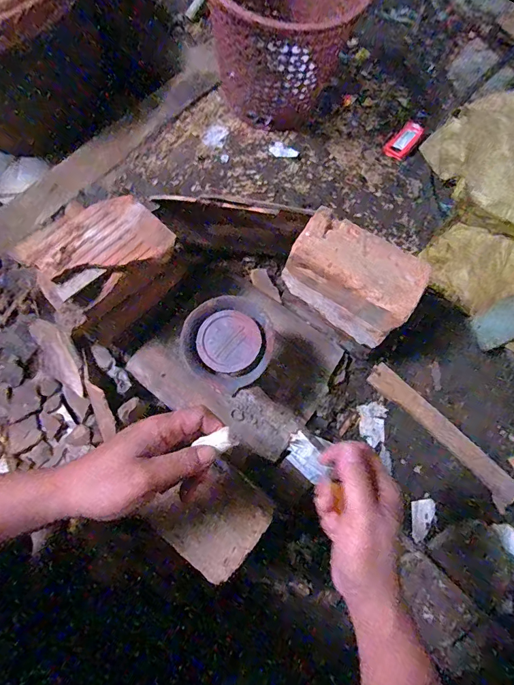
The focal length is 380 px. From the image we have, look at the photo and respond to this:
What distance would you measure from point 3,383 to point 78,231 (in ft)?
1.129

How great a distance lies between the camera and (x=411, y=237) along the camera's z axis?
77.3 cm

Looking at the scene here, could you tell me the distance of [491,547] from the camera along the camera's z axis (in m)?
0.644

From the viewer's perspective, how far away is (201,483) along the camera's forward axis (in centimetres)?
47.6

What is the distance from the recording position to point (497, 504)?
2.183ft

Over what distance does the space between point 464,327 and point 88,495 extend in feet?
2.178

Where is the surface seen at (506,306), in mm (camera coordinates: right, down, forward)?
(463, -69, 702)

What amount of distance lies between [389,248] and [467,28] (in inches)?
31.61

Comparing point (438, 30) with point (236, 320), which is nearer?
point (236, 320)

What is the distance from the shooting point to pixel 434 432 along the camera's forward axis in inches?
27.34

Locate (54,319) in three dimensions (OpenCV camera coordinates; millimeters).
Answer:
(-362, -43, 696)

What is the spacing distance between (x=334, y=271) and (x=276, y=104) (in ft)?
1.435

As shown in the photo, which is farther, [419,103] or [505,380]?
[419,103]

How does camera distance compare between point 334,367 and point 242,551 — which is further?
point 334,367

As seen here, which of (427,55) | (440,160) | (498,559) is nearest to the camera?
(498,559)

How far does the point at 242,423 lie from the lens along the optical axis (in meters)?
0.672

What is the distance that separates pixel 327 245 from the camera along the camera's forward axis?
0.554 m

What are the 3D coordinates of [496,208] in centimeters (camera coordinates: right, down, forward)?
(44.1, -24.9, 68.6)

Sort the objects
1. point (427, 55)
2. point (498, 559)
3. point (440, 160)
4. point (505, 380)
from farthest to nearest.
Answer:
point (427, 55), point (440, 160), point (505, 380), point (498, 559)

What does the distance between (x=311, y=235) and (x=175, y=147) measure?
1.452ft

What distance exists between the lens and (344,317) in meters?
0.621

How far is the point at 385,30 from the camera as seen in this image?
917 millimetres

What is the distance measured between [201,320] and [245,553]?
0.983 ft
